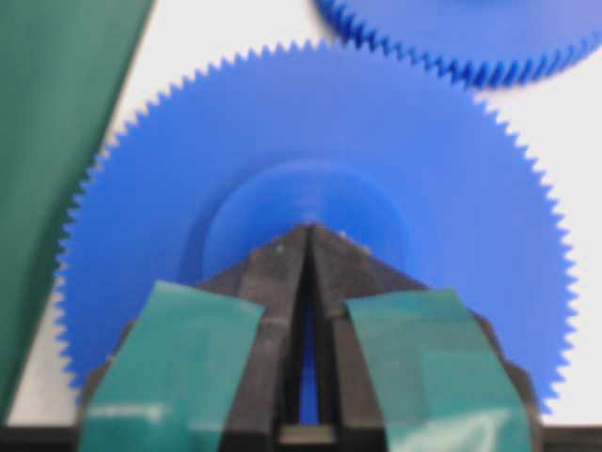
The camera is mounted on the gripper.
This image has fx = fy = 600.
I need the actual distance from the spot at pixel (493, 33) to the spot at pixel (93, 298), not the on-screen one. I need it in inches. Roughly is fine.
Around 5 inches, point to point.
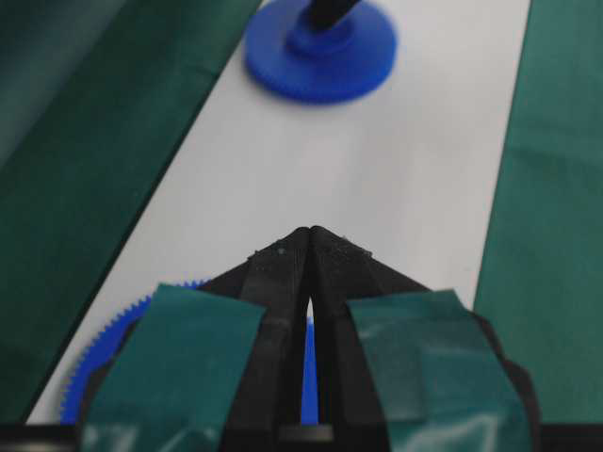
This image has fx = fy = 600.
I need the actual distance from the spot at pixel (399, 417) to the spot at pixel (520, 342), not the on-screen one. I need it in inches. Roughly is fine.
Around 11 inches, point to point.
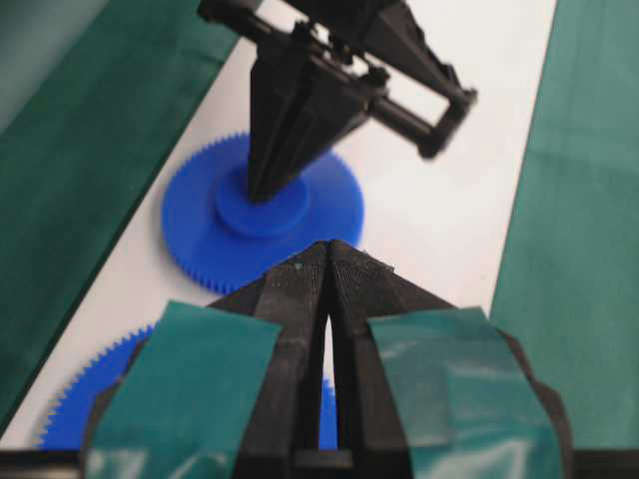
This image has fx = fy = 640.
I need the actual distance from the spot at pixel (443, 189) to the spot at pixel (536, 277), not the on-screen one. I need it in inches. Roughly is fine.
Around 3 inches, point to point.
